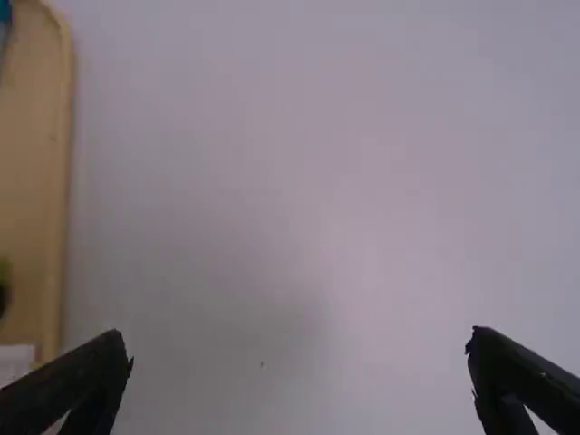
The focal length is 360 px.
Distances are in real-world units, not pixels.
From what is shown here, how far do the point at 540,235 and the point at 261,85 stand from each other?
185mm

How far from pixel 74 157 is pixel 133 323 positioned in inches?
3.50

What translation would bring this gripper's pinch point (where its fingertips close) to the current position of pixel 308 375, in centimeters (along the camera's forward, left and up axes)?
(8.6, -0.5, -4.5)

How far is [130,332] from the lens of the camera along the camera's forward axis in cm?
17.1

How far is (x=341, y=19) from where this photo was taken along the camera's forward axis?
0.207 meters

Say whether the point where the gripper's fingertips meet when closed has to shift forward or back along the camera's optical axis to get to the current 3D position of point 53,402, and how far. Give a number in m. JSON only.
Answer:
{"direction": "back", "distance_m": 0.028}

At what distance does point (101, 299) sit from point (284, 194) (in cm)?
10.5

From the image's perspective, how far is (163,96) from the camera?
7.37 inches

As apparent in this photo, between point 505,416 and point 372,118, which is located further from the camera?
point 372,118

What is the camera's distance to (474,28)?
220 mm

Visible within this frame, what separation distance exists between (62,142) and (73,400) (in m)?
0.142

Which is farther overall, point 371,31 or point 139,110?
point 371,31

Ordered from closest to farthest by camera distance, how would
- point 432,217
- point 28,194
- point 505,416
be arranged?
point 505,416 < point 28,194 < point 432,217

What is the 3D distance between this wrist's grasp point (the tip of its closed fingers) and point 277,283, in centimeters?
9.0

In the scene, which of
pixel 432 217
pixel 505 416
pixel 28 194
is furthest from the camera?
pixel 432 217

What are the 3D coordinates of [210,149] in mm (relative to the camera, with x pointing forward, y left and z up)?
(187, 46, 38)

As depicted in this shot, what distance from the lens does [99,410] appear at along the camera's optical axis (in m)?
0.082

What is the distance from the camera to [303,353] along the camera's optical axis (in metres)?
0.181

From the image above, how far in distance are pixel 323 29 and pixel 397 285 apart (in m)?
0.152

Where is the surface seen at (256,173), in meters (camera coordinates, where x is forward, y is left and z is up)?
(0.189, 0.022, 0.025)

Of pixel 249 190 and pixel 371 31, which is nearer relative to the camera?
pixel 249 190

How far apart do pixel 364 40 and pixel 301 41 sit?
0.038 meters

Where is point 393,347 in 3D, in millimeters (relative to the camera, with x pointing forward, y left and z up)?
(188, -51, -68)

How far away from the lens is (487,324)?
0.197m

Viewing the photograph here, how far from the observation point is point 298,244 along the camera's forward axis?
0.616 feet

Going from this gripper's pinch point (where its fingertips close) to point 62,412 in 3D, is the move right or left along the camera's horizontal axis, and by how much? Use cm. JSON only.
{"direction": "left", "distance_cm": 4.7}

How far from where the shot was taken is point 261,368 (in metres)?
0.178
